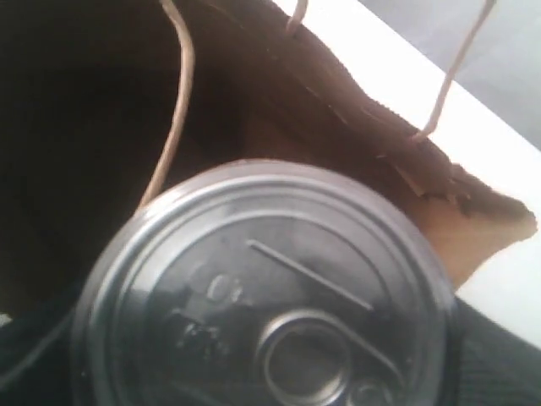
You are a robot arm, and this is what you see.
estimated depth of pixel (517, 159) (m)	0.501
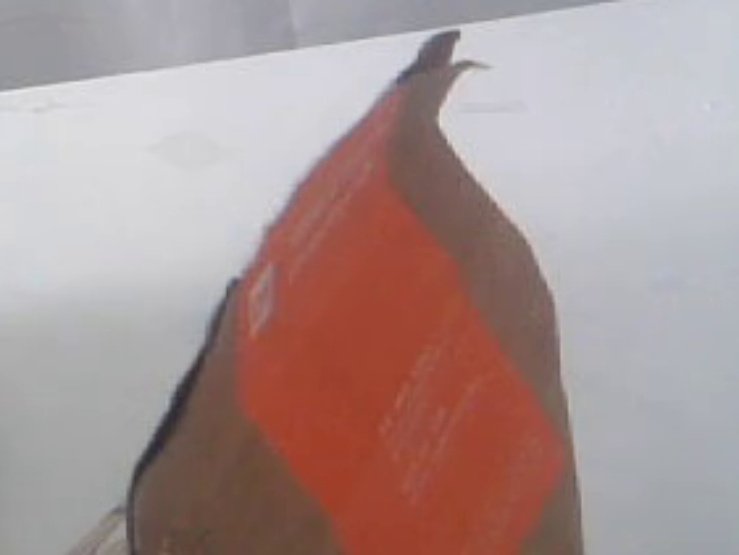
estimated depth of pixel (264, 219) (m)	0.579
